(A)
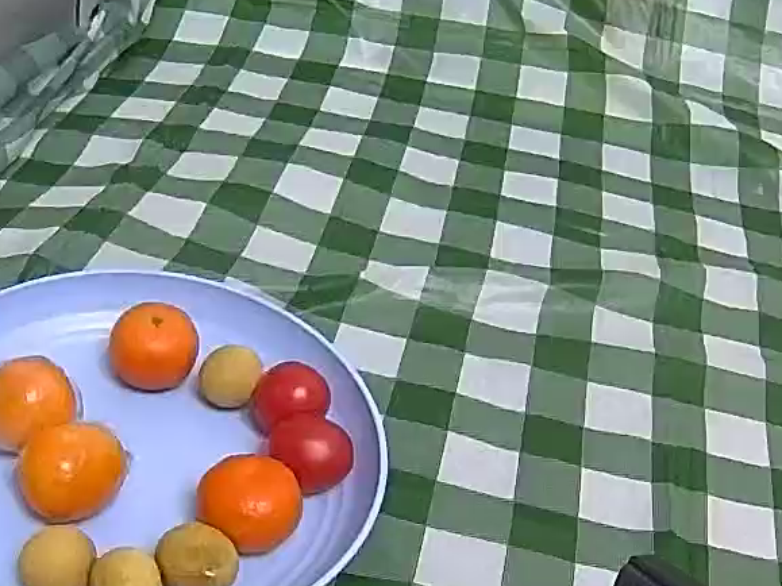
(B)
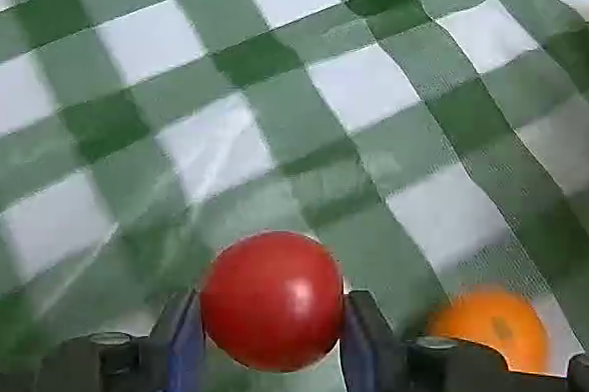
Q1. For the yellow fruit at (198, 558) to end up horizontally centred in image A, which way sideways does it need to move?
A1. Right

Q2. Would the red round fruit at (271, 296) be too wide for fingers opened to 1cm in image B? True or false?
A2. True

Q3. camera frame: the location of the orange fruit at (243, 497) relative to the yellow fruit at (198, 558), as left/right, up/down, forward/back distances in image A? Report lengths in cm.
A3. Right 1.5cm, then up 1.8cm, then forward 1.9cm

